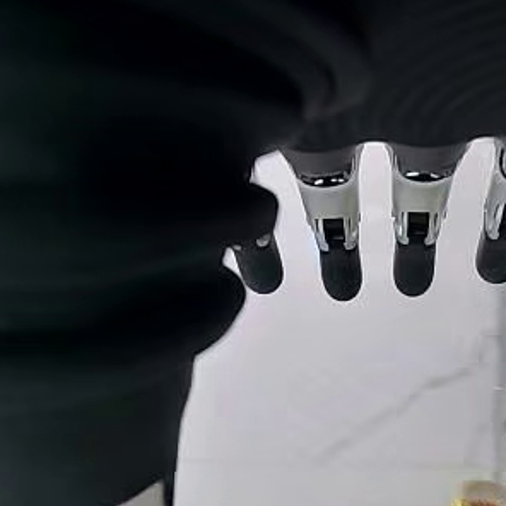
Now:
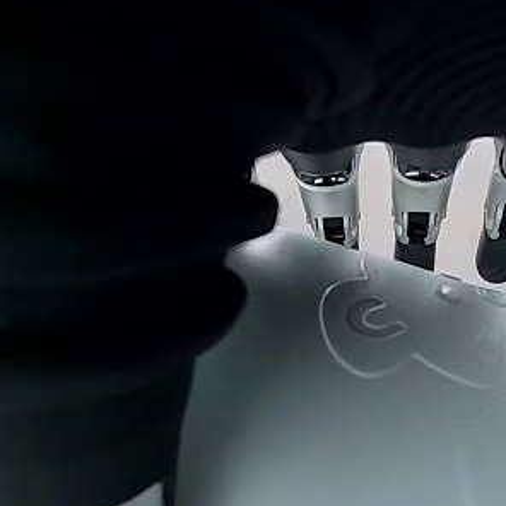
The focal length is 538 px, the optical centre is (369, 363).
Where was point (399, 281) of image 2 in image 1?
moved
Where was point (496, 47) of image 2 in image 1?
on the gripper
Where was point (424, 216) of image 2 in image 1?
on the gripper
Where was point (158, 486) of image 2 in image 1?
on the gripper
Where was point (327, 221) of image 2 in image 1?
on the gripper
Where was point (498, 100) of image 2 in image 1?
on the gripper
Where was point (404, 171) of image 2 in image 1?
on the gripper
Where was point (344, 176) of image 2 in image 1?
on the gripper
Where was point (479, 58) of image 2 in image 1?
on the gripper
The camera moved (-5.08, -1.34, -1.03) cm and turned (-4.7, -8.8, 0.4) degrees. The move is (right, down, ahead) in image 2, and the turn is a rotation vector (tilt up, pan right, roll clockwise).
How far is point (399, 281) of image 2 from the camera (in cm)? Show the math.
Match in image 1: it moved, so can't triangulate
Estimated depth ~ 9.9 cm
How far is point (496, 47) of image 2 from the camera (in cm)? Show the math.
Match in image 1: it moves with the camera, so can't triangulate
Estimated depth ~ 6.8 cm
